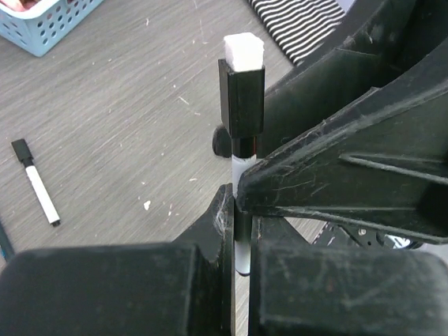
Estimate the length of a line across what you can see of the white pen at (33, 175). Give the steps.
True size ≈ 10.5 cm
Opposite edges: (16, 139), (58, 225)
Apparent size = sqrt((58 - 16)^2 + (225 - 139)^2) = 96 px
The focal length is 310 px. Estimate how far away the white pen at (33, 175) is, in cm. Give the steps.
Depth = focal length * true size / apparent size = 310 * 10.5 / 96 = 33.9 cm
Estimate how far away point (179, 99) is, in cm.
43.0
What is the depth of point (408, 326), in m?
0.03
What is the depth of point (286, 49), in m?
0.52
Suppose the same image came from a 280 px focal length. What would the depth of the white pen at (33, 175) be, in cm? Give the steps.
Depth = focal length * true size / apparent size = 280 * 10.5 / 96 = 30.6 cm
